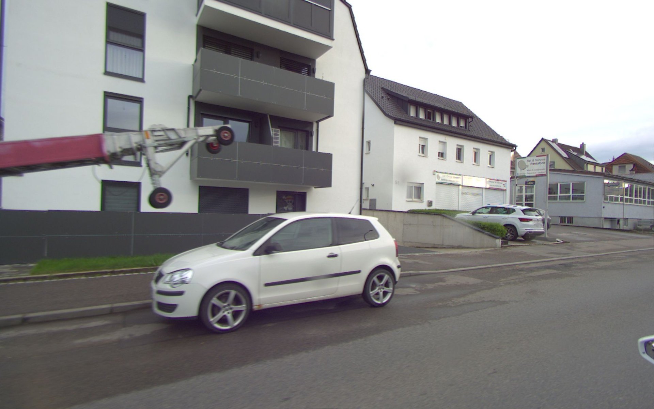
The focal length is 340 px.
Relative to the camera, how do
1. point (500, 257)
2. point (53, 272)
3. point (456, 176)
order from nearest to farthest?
point (53, 272) → point (500, 257) → point (456, 176)

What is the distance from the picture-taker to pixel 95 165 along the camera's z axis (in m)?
4.44

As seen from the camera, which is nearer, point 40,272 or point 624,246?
point 40,272

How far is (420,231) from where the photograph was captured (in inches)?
665

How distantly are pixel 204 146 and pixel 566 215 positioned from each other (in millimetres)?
38923

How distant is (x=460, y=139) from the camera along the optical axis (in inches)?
1078

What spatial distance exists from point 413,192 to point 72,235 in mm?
21316

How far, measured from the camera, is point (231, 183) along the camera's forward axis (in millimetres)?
13161

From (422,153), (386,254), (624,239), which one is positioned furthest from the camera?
(422,153)

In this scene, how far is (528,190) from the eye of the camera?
34082mm

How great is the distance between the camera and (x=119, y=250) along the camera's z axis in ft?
26.7

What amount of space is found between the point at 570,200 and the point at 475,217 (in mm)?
20294

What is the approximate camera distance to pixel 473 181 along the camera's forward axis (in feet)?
93.1

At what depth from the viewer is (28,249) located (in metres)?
7.28

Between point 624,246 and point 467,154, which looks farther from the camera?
point 467,154

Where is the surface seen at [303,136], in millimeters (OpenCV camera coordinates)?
(-1153, -3032, 14993)

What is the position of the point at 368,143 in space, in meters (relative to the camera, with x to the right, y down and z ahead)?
(3.01, -4.66, 25.63)

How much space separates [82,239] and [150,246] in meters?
1.42

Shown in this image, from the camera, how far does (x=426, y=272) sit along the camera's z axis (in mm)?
8199

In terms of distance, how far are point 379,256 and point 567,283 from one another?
4.61m

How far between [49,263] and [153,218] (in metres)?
2.22

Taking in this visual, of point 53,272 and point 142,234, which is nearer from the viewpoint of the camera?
point 53,272

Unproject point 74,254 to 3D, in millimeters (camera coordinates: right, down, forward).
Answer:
(-5862, 1046, 7719)
